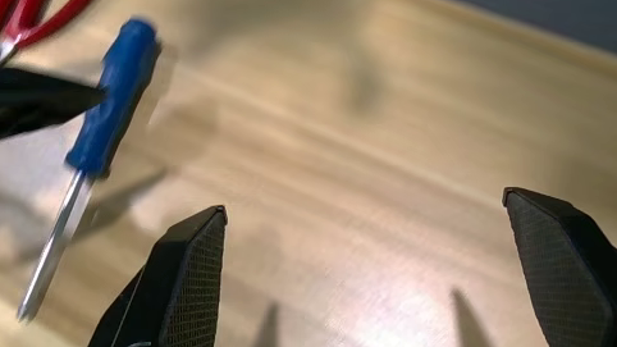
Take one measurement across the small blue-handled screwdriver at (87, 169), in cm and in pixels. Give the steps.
Actual size ≈ 15.7 cm
Edge pixels: (30, 319), (145, 21)
Size in pixels = √((145 − 30)² + (319 − 21)²) = 319 px
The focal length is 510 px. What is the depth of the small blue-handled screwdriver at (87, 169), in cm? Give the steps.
Depth = focal length × actual size ÷ size in pixels = 510 × 15.7 ÷ 319 = 25.1 cm
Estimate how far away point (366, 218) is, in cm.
23.5
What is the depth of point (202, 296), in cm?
10.6
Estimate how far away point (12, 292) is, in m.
0.226
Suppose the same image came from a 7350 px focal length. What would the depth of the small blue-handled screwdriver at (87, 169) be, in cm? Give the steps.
Depth = focal length × actual size ÷ size in pixels = 7350 × 15.7 ÷ 319 = 361.7 cm
